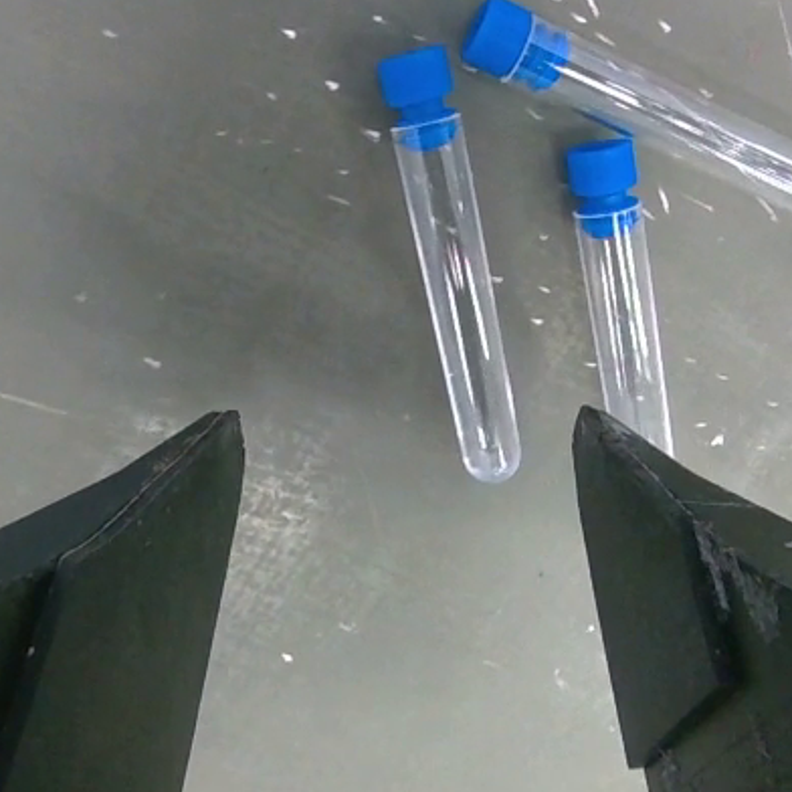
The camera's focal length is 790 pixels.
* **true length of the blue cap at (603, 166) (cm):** 1.8
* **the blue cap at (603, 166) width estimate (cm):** 1.1
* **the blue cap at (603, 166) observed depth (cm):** 14.7
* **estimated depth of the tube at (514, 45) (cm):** 13.9
